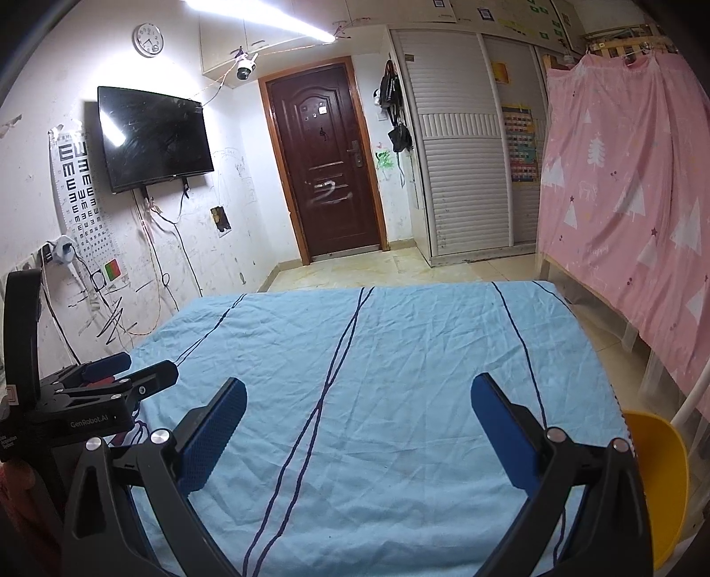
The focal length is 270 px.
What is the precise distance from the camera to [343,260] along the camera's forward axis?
2697 millimetres

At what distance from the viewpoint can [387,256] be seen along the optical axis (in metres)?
2.59

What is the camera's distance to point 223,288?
1.70 meters

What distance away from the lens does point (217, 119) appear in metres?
1.63

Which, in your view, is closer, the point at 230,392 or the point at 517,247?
the point at 230,392

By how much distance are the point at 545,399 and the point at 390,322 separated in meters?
0.17

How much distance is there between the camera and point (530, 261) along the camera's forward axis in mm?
1955

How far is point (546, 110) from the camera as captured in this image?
58.46 inches

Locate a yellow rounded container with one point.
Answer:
[657, 480]

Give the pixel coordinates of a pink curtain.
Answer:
(621, 200)

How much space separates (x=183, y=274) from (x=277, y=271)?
149.6 centimetres

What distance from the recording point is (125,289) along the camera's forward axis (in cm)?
84.9

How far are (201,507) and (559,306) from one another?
0.37 meters

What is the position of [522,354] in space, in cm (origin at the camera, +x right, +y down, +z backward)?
(14.2, 4.4, -19.9)

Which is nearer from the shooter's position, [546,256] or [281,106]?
[546,256]

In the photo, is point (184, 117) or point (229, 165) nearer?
point (184, 117)

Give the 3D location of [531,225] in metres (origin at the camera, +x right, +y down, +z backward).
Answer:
(1.576, -0.700, -2.012)

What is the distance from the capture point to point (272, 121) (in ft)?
6.83

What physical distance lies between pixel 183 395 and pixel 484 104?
237.9cm
